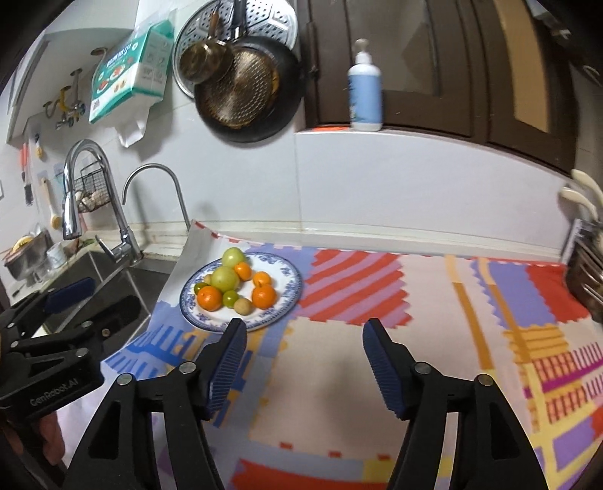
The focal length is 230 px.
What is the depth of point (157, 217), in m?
0.577
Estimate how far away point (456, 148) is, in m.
0.324
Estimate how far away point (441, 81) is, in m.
0.307
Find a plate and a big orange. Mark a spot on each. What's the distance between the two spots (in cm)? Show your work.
Plate: pixel (283, 273), depth ≈ 42.5 cm
Big orange: pixel (208, 296), depth ≈ 34.2 cm
Difference across the image ≈ 11.9 cm
Depth difference = 42.5 - 34.2 = 8.3 cm
Total distance = √(difference across the image² + depth difference²) = √(11.9² + 8.3²) = 14.5 cm
